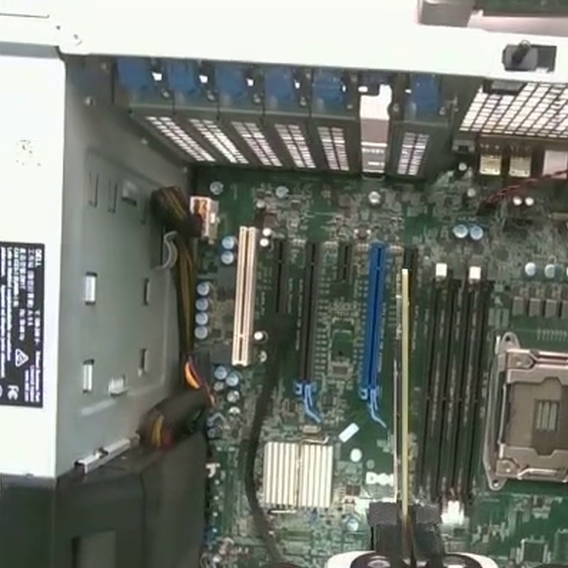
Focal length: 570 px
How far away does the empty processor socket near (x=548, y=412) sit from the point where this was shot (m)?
The empty processor socket near (x=548, y=412) sits about 0.363 m away.

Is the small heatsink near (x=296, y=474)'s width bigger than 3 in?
no

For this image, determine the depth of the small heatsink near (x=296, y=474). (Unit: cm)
Around 36.5 cm.

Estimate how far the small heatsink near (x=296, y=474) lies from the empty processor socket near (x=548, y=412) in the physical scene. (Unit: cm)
It's about 16.7 cm.

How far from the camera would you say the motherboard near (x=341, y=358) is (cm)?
About 36.5 cm.

